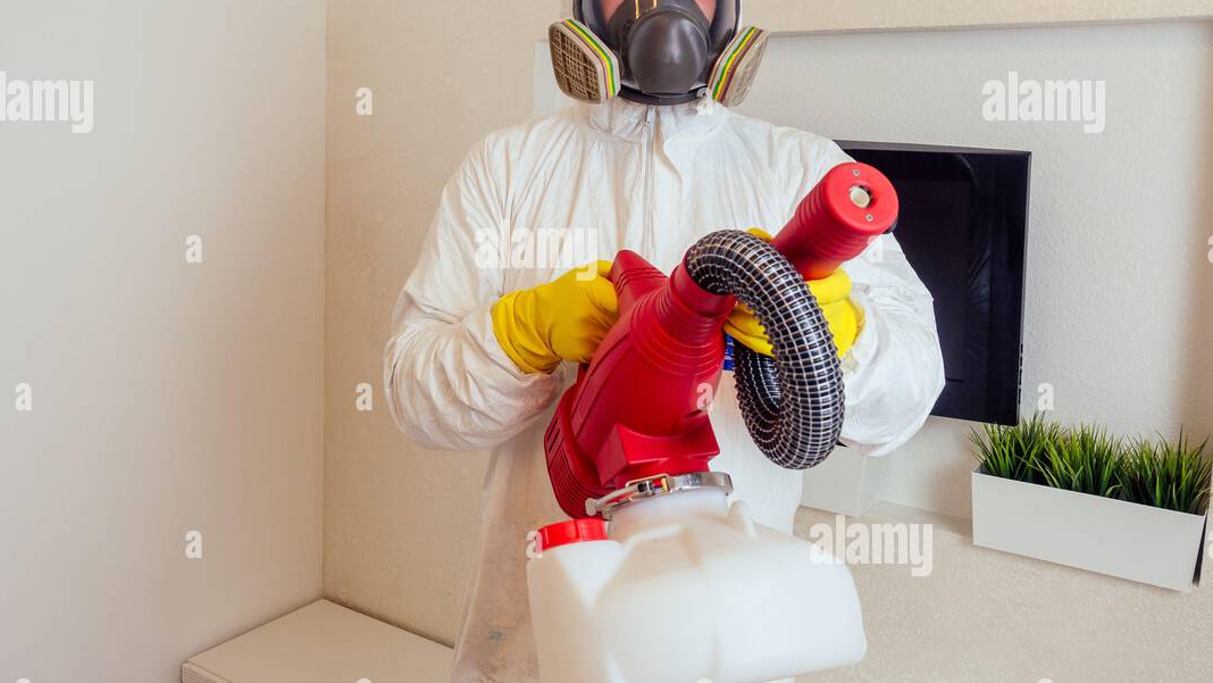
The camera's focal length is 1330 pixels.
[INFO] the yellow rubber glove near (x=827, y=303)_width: 14 cm
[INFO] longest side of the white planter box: 36 cm
